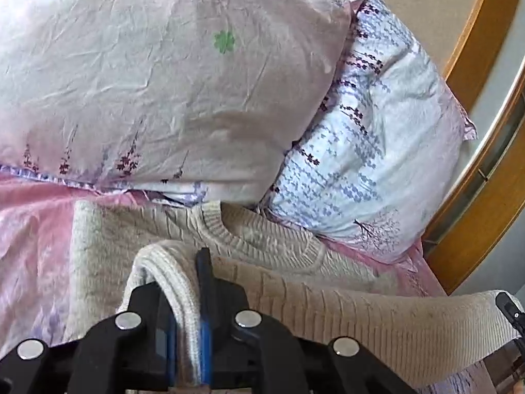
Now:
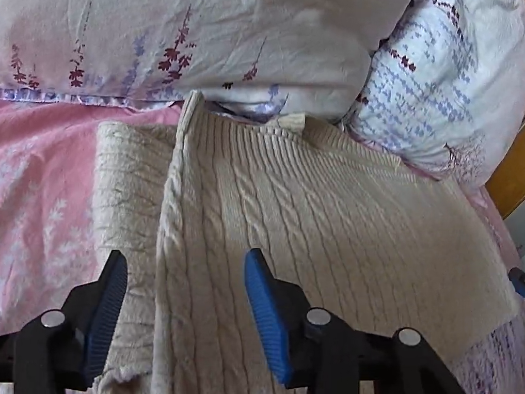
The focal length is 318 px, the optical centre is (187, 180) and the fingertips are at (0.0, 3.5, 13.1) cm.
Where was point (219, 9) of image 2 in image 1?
[156, 133]
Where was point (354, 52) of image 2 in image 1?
[263, 155]
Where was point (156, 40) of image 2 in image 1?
[115, 151]
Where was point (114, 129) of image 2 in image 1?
[84, 205]
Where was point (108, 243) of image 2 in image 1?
[76, 271]
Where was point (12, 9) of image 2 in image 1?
[29, 121]
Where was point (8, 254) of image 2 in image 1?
[15, 272]
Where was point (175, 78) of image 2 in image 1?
[127, 175]
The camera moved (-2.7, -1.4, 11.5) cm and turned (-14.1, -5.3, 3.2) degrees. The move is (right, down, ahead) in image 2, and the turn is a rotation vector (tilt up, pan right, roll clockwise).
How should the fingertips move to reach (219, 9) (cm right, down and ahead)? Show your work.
Match in image 1: (156, 133)
Lens distortion: too large to triangulate
Depth by eye ~ 17.2 cm
Right of the camera ~ 2.0 cm
Down from the camera ~ -10.4 cm
From the fingertips = (right, down, depth) - fingertips = (2.0, -10.4, 17.2) - (0.0, 3.5, 13.1) = (2.0, -13.9, 4.1) cm
Is that point where the fingertips would close? no
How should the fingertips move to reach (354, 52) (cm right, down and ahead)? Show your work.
Match in image 1: (263, 155)
Lens distortion: too large to triangulate
Depth by eye ~ 23.7 cm
Right of the camera ~ 14.9 cm
Down from the camera ~ -11.4 cm
From the fingertips = (right, down, depth) - fingertips = (14.9, -11.4, 23.7) - (0.0, 3.5, 13.1) = (14.9, -14.9, 10.6) cm
Is that point where the fingertips would close? no
